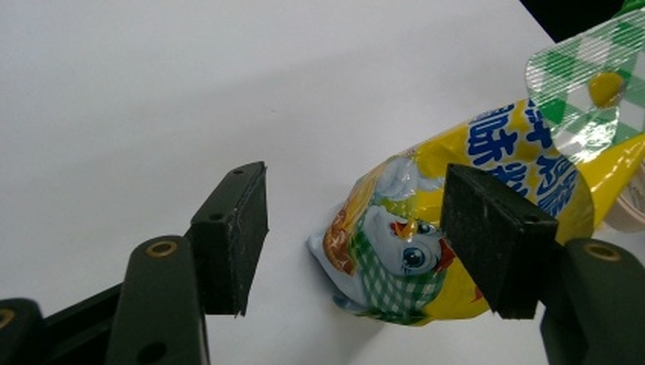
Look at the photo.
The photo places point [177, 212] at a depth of 195 millimeters.
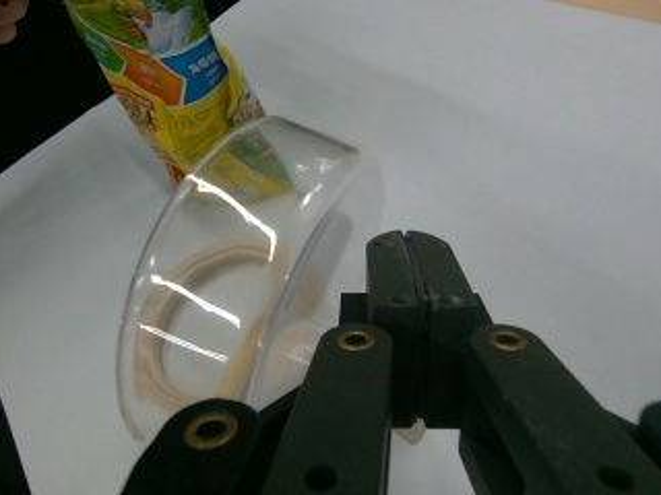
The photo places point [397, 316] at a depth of 80 millimeters.
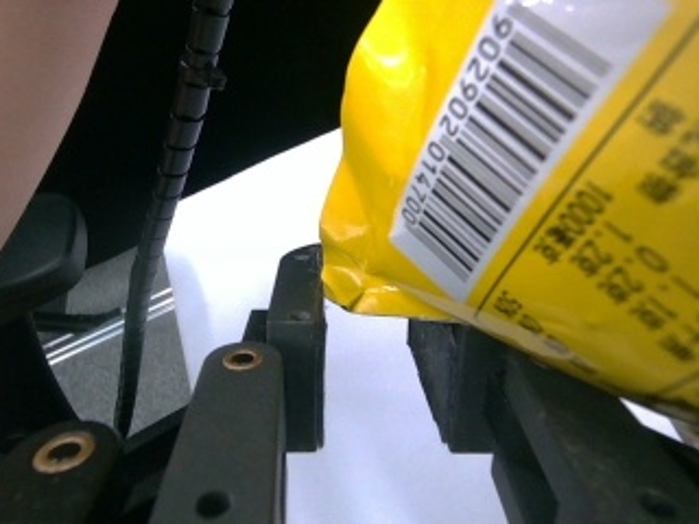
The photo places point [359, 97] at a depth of 84 millimeters.
